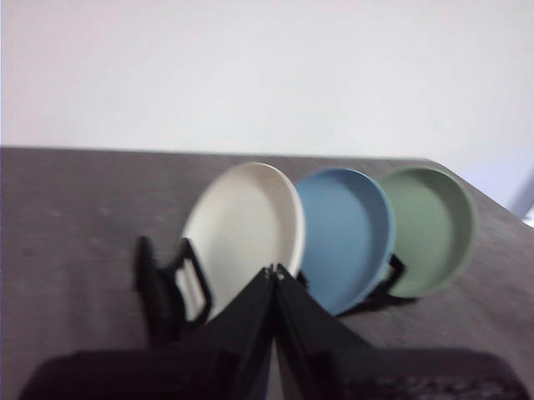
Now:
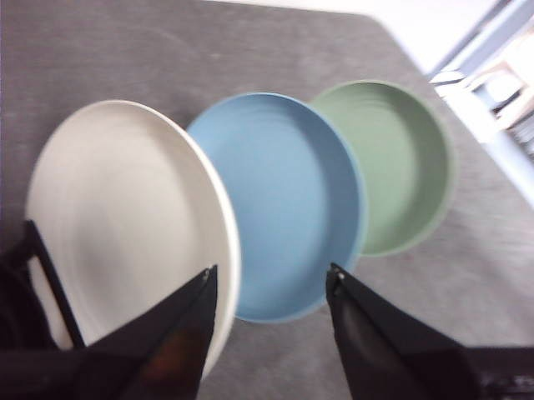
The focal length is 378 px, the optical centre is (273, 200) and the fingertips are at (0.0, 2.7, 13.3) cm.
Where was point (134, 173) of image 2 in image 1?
[249, 208]
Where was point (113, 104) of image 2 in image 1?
[244, 167]
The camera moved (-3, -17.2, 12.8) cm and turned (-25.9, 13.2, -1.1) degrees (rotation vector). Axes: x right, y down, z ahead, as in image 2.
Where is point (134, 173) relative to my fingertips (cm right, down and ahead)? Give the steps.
Match in image 1: (249, 208)
Lens distortion: small
Without the rotation = (249, 208) rotated by (25.9, -13.2, 1.1) degrees = (151, 20)
Shift in y = 20 − 173 = -153 px
Pixels from centre = 20 − 200 = -180 px
Depth = (focal length × move down − pixels from centre × move ahead) ÷ shift = (378 × (-17.2) − (-180) × 12.8) ÷ (-153) = (-6501.6 − (-2304)) ÷ (-153) = -4197.6 ÷ (-153) = 27.4 cm
Right of the camera = (x − centre x) × depth ÷ focal length = (134 − 273) × 27.4 ÷ 378 = -10.1 cm
Down from the camera = (y − centre y) × depth ÷ focal length = (173 − 200) × 27.4 ÷ 378 = -2.0 cm
From the fingertips = (right, down, depth) − fingertips = (-10.1, -2.0, 27.4) − (0.0, 2.7, 13.3) = (-10.1, -4.7, 14.1) cm
Between the fingers? no
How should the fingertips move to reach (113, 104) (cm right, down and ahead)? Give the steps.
Match in image 1: (244, 167)
Lens distortion: small
Without the rotation = (244, 167) rotated by (25.9, -13.2, 1.1) degrees = (141, -36)
Shift in y = -36 − 104 = -140 px
Pixels from centre = -36 − 200 = -236 px
Depth = (focal length × move down − pixels from centre × move ahead) ÷ shift = (378 × (-17.2) − (-236) × 12.8) ÷ (-140) = (-6501.6 − (-3020.8)) ÷ (-140) = -3480.8 ÷ (-140) = 24.9 cm
Right of the camera = (x − centre x) × depth ÷ focal length = (113 − 273) × 24.9 ÷ 378 = -10.5 cm
Down from the camera = (y − centre y) × depth ÷ focal length = (104 − 200) × 24.9 ÷ 378 = -6.3 cm
From the fingertips = (right, down, depth) − fingertips = (-10.5, -6.3, 24.9) − (0.0, 2.7, 13.3) = (-10.5, -9.0, 11.6) cm
Between the fingers? no
